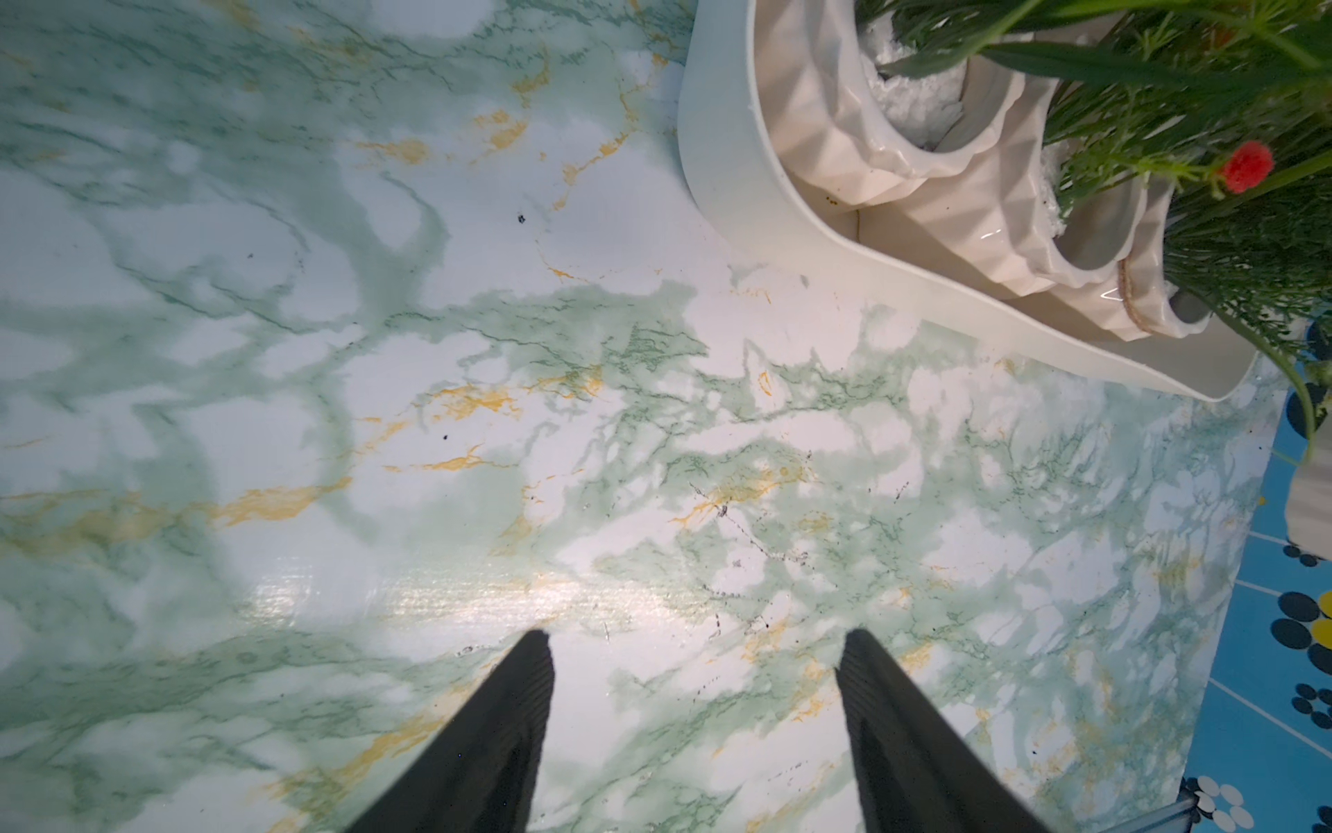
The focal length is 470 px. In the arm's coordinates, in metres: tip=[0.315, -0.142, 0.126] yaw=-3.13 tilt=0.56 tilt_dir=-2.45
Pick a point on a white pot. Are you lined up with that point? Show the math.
White pot: at (839, 146)
Going straight down, the gripper lands at: (569, 488)
Gap right in the image ≈ 0.072 m
Gap up in the image ≈ 0.115 m
Image right, in the arm's axes = (cos(yaw), sin(yaw)) = (cos(-3.13), sin(-3.13)) = (-1.000, -0.012)
Image up, in the arm's axes = (-sin(yaw), cos(yaw)) = (0.012, -1.000)
Move = gap right * image right + gap up * image up = 0.072 * (-1.000, -0.012) + 0.115 * (0.012, -1.000) = (-0.071, -0.116) m
Goal = tip + move = (0.315, -0.142) + (-0.071, -0.116) = (0.244, -0.258) m
Length of the move = sqrt((-0.071)^2 + (-0.116)^2) = 0.136 m
Lined up (within 0.02 m)? 0.136 >= 0.02, so no
